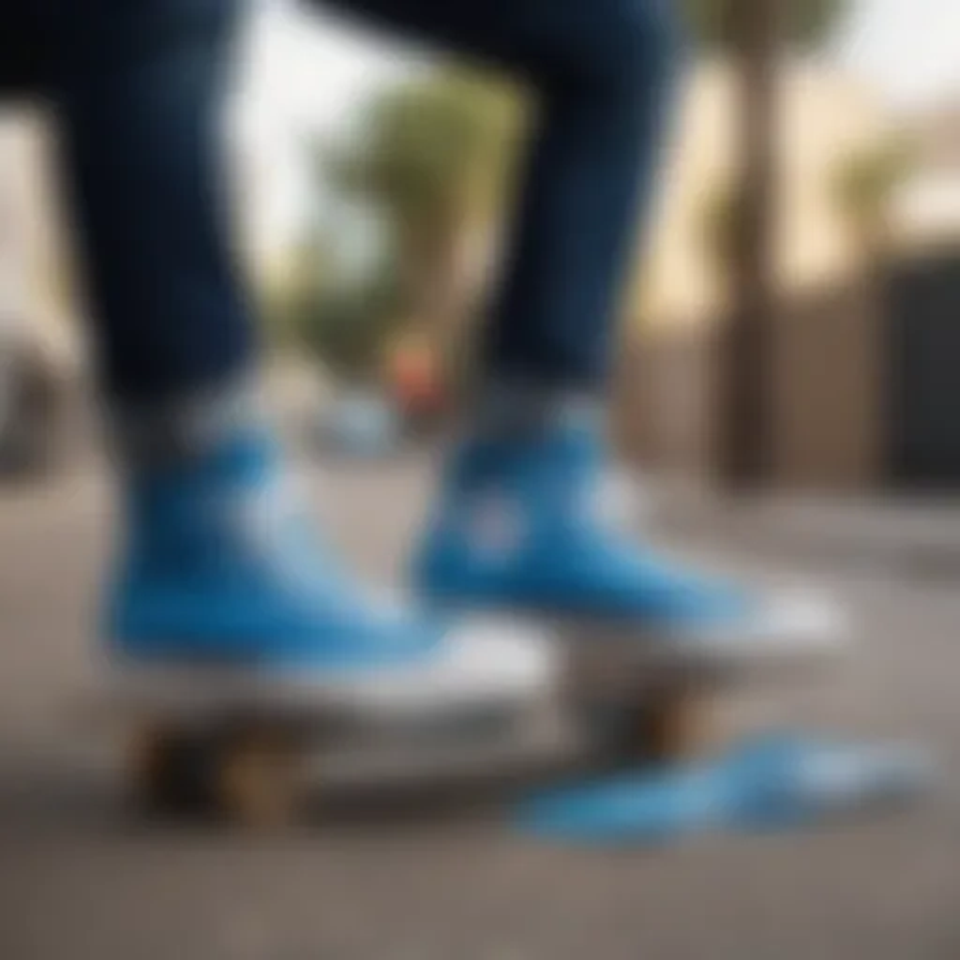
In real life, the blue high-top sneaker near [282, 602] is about 0.28 m long.
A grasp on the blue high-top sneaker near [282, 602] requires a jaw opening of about 0.12 m.
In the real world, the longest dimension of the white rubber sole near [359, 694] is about 0.31 m.
